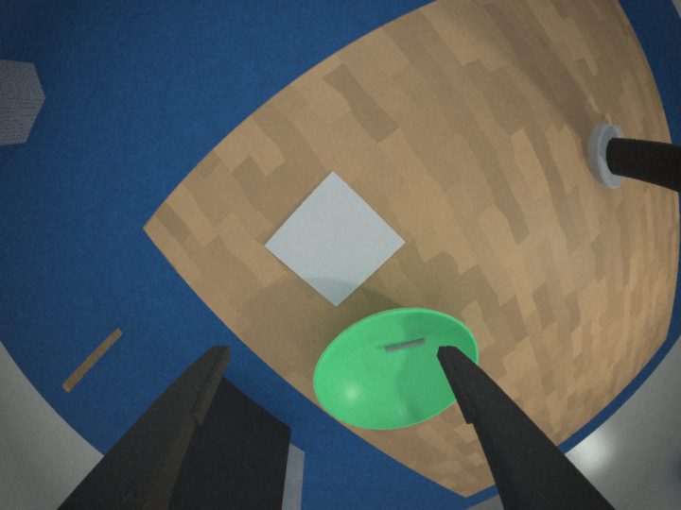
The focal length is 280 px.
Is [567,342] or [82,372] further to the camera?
[82,372]

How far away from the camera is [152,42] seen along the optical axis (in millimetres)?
797

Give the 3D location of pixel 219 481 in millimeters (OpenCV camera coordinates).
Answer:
(-550, 1033, 877)

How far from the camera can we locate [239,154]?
245mm

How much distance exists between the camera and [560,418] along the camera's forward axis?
1.419 feet

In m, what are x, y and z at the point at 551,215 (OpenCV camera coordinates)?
(0.262, -0.049, 0.271)

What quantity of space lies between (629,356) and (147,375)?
2342 millimetres

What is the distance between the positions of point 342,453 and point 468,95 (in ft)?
7.172

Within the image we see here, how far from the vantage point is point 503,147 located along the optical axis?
9.68 inches

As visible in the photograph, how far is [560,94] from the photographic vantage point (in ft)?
0.722

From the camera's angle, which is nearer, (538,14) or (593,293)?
(538,14)

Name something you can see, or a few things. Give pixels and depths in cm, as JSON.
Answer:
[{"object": "tile", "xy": [334, 240], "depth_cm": 27.4}, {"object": "bowl", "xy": [392, 376], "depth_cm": 33.5}]

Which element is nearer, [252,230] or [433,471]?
[252,230]

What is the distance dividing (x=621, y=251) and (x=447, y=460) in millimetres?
523

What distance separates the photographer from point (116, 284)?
3.913ft

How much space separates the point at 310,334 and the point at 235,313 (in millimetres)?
93

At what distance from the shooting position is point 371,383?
334 millimetres

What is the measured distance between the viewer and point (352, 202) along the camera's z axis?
262mm
